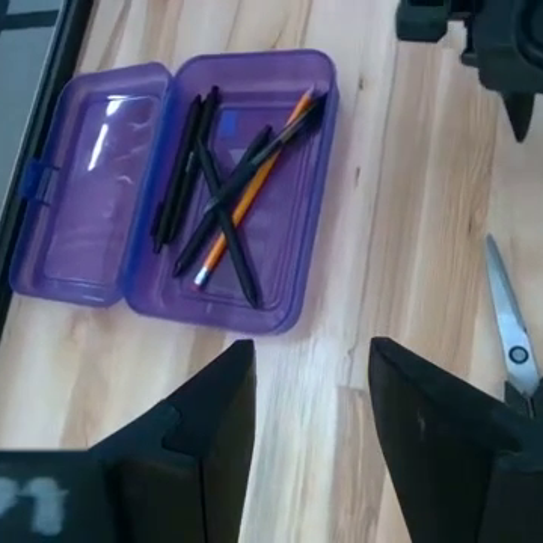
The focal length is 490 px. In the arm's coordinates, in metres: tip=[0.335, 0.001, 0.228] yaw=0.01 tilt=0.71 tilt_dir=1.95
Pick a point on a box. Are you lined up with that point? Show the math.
Box: at (181, 190)
Going straight down, the gripper lands at: (396, 406)
Offset right in the image ≈ -0.158 m
Offset up in the image ≈ 0.175 m
Image right, in the arm's axes = (cos(yaw), sin(yaw)) = (cos(0.01), sin(0.01)) = (1.000, 0.010)
Image up, in the arm's axes = (-sin(yaw), cos(yaw)) = (-0.010, 1.000)
Move = offset right * image right + offset up * image up = -0.158 * (1.000, 0.010) + 0.175 * (-0.010, 1.000) = (-0.160, 0.173) m
Goal = tip + move = (0.335, 0.001) + (-0.160, 0.173) = (0.175, 0.174) m
Distance to move = sqrt((-0.160)^2 + 0.173^2) = 0.236 m
Lined up (within 0.02 m)? 0.236 >= 0.02, so no
